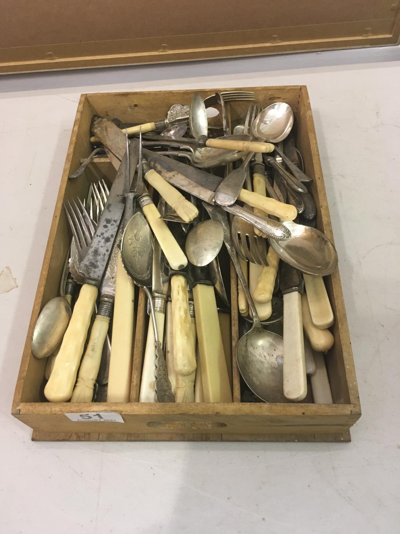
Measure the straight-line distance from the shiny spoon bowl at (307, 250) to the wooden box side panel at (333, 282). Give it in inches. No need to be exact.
2 inches
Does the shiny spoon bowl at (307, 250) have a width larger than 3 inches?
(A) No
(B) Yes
A
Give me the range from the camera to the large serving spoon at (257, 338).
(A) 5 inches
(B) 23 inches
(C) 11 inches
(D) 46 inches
B
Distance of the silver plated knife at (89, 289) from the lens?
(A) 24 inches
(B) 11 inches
A
